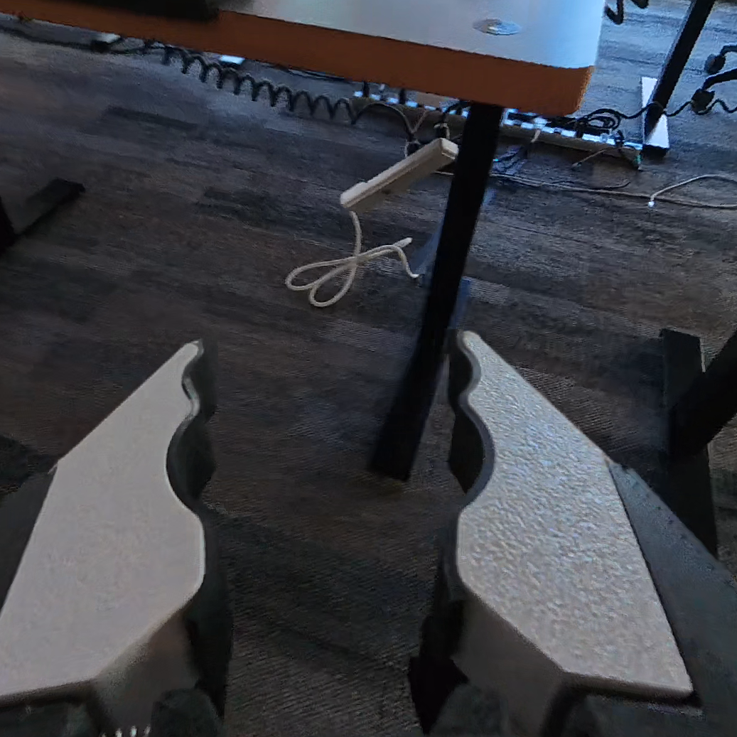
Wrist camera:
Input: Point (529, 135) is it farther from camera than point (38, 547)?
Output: Yes.
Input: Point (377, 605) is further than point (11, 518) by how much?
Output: Approximately 76.0 cm.
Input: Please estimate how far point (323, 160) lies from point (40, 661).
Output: Approximately 175.6 cm.
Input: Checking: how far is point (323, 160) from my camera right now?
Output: Approximately 169.4 cm.
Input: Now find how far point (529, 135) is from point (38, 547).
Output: Approximately 200.3 cm.
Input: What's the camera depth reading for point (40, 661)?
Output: Approximately 6.1 cm.
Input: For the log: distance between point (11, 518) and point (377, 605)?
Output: Approximately 83.1 cm.
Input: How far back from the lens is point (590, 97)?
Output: Approximately 212.1 cm.
